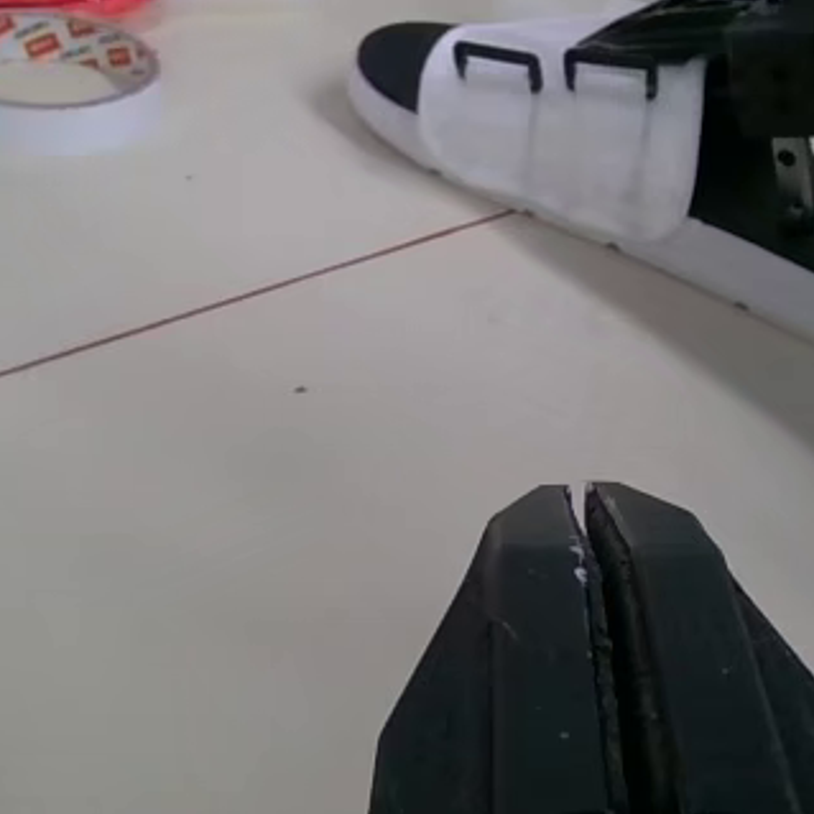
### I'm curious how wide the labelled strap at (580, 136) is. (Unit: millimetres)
67 millimetres.

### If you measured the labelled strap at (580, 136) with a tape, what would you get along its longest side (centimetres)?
10.3 centimetres.

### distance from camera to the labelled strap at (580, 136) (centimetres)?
34.1 centimetres.

